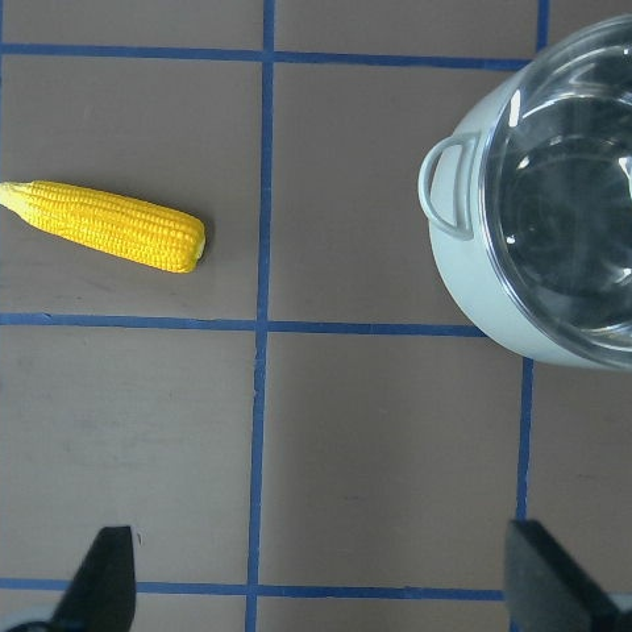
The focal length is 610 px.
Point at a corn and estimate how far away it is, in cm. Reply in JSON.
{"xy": [148, 233], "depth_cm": 49.2}
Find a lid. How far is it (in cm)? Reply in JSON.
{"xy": [583, 171], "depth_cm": 49.7}
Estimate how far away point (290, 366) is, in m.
0.540
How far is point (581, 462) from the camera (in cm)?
54.6
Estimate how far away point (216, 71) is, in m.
0.534
